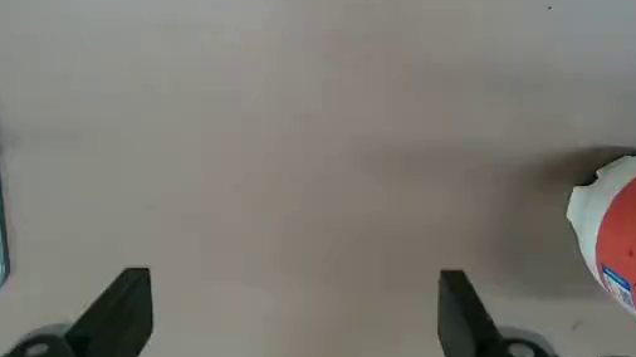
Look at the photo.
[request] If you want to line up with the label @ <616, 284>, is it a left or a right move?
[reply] Measured against the claw, the label @ <616, 284> lies right.
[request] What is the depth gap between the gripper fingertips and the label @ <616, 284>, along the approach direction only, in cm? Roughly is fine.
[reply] Measured along the approach axis, the fingertips are short of the label @ <616, 284> by 30cm.
